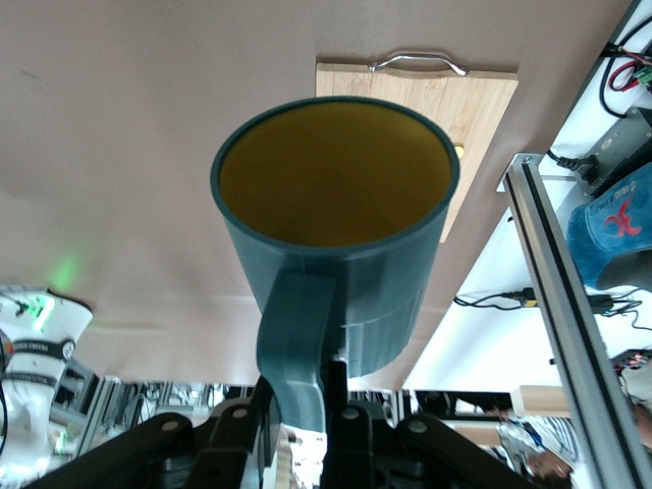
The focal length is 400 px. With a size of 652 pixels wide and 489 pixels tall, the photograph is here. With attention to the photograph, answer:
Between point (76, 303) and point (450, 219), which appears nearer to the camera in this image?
point (450, 219)

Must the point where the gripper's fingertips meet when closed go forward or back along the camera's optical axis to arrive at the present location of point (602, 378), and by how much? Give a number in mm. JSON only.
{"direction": "forward", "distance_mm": 231}

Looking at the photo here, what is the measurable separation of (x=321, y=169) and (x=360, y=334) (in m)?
0.082

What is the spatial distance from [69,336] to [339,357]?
107.1 centimetres

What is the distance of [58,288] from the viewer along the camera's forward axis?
3.122 feet

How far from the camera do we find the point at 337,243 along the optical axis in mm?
209

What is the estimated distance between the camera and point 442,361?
1310 millimetres

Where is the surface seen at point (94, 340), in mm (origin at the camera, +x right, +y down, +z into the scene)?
(-741, 290, 1235)

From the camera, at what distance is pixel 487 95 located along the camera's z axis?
477mm

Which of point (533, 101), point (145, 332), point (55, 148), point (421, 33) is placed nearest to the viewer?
point (421, 33)

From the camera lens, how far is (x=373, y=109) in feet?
0.559

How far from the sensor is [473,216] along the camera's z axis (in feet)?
2.260

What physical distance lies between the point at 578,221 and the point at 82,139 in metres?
0.755

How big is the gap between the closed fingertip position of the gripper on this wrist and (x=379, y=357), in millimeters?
37

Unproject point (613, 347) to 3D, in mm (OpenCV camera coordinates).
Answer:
(860, 299, 1182)

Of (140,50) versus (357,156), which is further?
(140,50)

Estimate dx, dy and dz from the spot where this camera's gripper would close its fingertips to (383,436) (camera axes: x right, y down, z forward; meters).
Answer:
(0.026, -0.008, -0.050)

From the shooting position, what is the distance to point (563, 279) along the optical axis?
0.462 m

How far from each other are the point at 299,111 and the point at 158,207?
0.592 metres

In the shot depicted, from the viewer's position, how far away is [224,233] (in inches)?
29.61

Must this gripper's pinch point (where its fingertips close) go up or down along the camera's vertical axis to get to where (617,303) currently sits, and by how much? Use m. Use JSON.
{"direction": "down", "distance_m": 0.067}

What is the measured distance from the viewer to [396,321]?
0.160 m

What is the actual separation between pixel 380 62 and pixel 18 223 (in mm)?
730

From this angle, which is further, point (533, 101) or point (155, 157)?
point (155, 157)

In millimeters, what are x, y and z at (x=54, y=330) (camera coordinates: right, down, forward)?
(-672, 200, 957)

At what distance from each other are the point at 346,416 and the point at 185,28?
0.466 metres

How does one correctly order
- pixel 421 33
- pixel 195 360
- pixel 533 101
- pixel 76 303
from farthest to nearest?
pixel 195 360 > pixel 76 303 > pixel 533 101 > pixel 421 33
